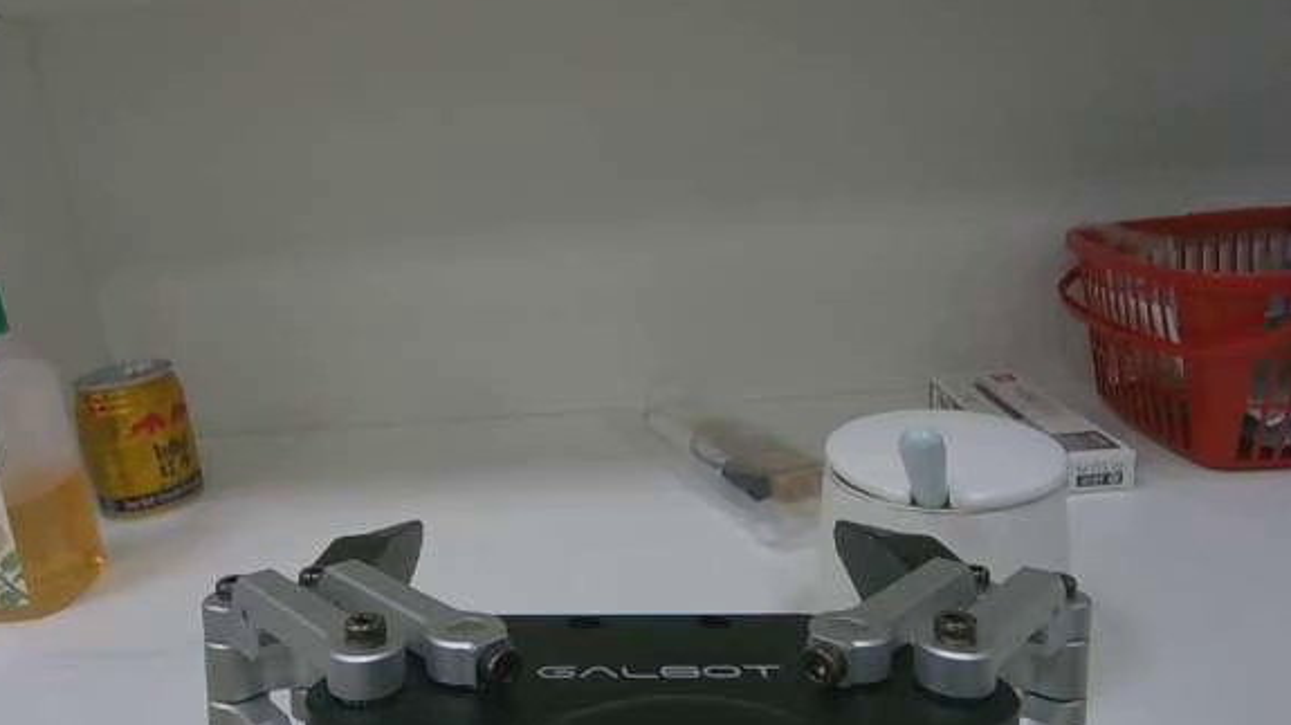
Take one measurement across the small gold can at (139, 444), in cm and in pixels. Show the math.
Real size: about 9.8 cm
Edge pixels: (116, 363), (158, 508)
Size in the image = sqrt((158 - 116)^2 + (508 - 363)^2) = 151 px
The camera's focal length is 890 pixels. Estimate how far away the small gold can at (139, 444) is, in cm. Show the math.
Depth = focal length * real size / size in the image = 890 * 9.8 / 151 = 57.8 cm
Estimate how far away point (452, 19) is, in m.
0.607
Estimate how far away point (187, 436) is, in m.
0.582
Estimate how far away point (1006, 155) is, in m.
0.601
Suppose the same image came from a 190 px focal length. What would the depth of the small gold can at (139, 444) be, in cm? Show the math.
Depth = focal length * real size / size in the image = 190 * 9.8 / 151 = 12.3 cm
